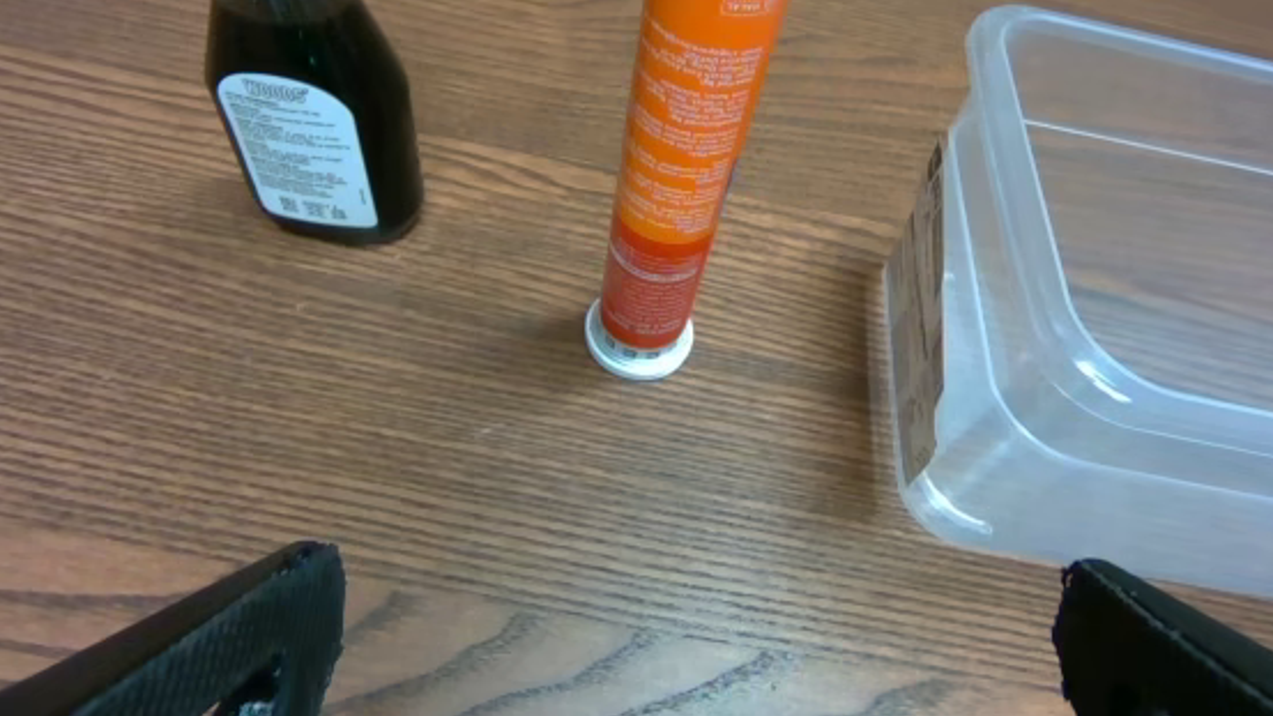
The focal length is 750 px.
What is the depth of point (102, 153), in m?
0.25
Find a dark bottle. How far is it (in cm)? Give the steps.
Location: (305, 70)
Opposite edges: (209, 85), (396, 59)
Apparent span = √((396 − 209)² + (85 − 59)²) = 189 px
Actual span ≈ 4.7 cm
Distance = focal length × actual span / apparent span = 750 × 4.7 / 189 = 18.7 cm
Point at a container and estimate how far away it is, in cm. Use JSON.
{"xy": [1159, 275], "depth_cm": 30.8}
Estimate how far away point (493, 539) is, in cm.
19.9
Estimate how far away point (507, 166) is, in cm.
27.7
